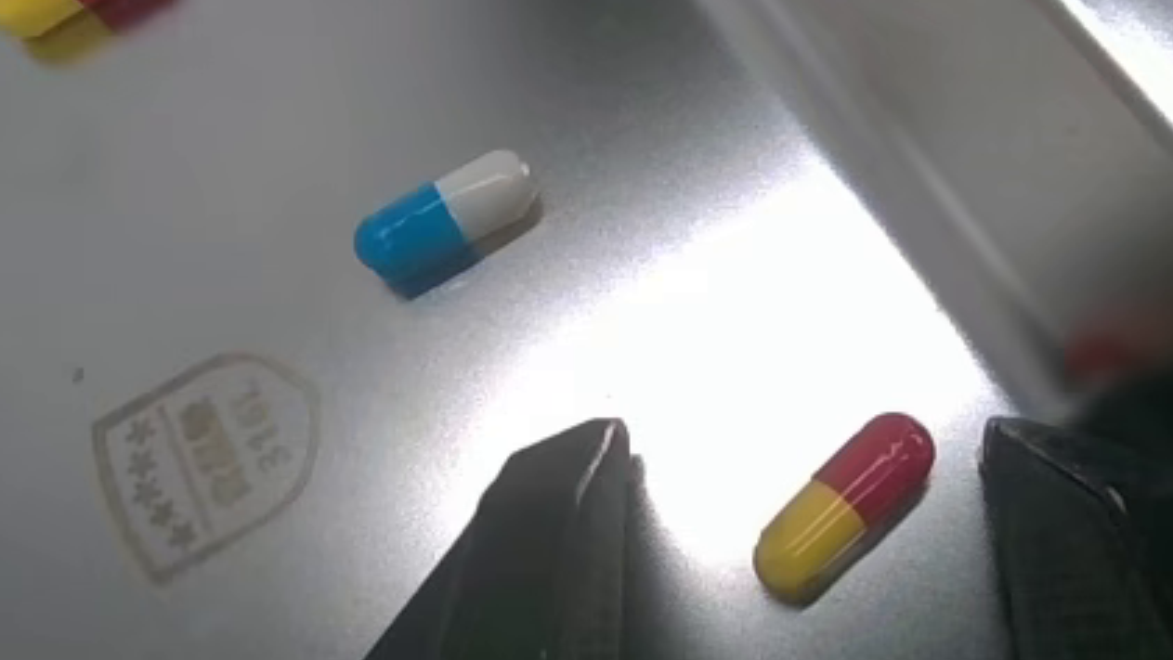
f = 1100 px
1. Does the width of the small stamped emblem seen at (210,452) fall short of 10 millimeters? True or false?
False
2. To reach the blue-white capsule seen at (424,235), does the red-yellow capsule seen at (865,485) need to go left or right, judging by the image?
Left
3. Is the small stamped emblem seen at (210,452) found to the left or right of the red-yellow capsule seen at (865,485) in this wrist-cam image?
Left
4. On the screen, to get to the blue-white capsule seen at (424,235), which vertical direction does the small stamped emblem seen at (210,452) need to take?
Up
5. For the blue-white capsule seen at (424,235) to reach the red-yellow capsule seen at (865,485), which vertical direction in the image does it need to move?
Down
